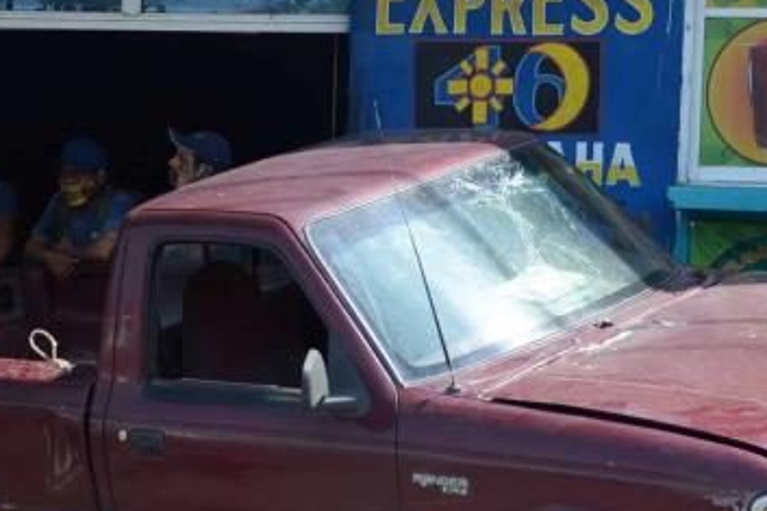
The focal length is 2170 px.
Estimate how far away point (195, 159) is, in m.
8.828
